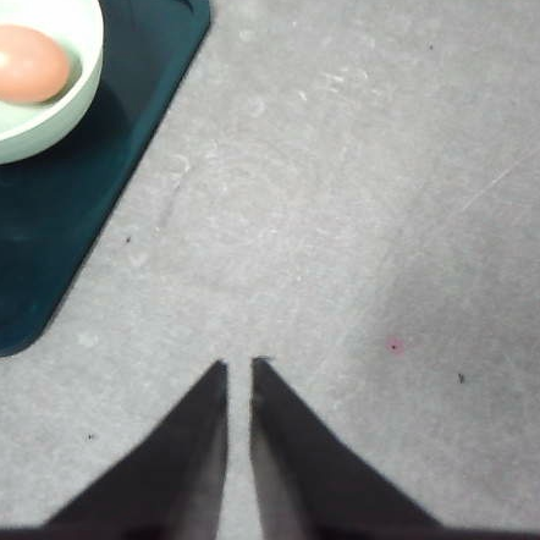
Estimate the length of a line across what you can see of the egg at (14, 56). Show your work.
Physical size ≈ 4.2 cm
Edge pixels: (14, 25), (14, 102)
Size in pixels = 102 - 25 = 77 px
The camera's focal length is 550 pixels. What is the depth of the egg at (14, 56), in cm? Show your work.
Distance from the camera = focal length · physical size / size in pixels = 550 · 4.2 / 77 = 30.0 cm
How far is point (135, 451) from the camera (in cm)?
8.4
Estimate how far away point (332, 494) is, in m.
0.073
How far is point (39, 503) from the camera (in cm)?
26.5
